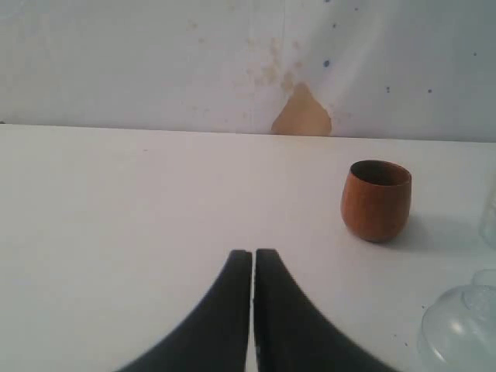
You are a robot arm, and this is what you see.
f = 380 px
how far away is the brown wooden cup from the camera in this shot 0.410 m
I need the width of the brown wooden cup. 0.071 m
